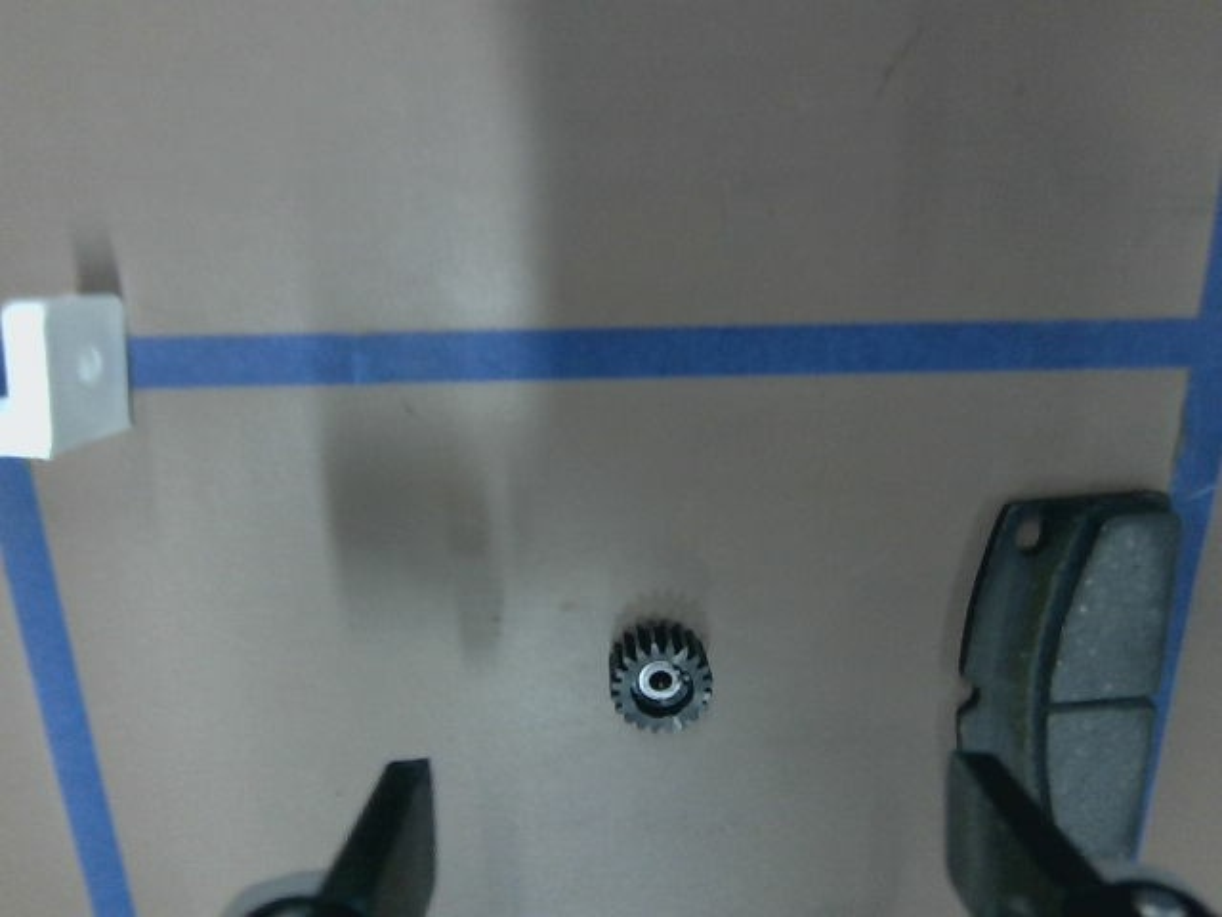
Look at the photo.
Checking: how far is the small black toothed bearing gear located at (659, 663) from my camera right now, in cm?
19.7 centimetres
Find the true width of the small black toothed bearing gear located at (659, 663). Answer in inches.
0.9 inches
